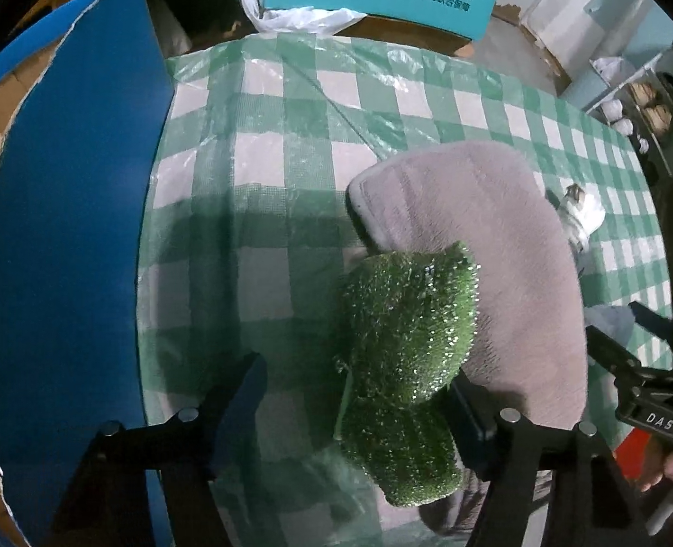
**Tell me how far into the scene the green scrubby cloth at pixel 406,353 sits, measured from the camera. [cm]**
roughly 9.4 centimeters

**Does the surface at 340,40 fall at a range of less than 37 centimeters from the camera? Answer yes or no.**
yes

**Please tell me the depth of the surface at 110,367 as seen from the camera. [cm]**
roughly 9.7 centimeters

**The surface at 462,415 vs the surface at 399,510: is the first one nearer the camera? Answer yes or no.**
yes

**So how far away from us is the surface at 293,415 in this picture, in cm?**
roughly 12.8 centimeters

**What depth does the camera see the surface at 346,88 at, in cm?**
roughly 17.6 centimeters

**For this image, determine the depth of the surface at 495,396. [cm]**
roughly 9.2 centimeters

